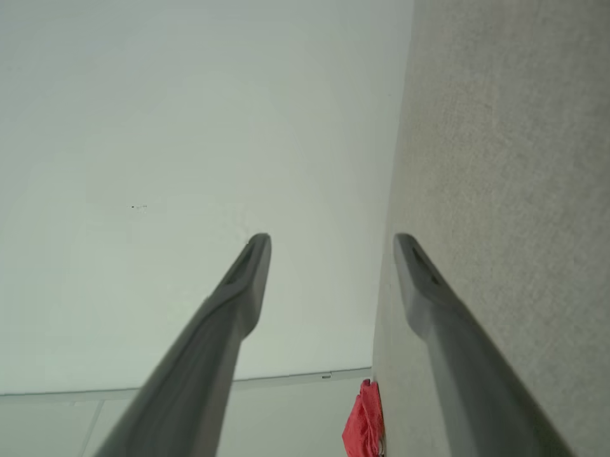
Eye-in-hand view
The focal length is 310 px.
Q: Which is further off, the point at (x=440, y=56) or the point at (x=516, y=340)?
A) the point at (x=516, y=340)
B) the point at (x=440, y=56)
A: B) the point at (x=440, y=56)
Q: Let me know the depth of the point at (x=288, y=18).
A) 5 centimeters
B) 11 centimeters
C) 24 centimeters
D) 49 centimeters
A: D) 49 centimeters
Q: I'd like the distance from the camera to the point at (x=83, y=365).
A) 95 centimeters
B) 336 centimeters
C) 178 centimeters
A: A) 95 centimeters
